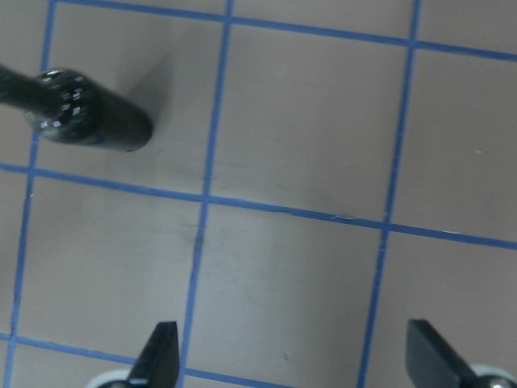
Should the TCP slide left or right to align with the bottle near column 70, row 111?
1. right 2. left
2
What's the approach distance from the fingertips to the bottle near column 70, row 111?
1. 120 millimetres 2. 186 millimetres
2
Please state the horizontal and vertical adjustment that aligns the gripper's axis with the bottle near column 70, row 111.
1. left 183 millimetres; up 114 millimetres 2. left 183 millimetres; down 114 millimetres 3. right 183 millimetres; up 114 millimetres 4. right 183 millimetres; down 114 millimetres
1
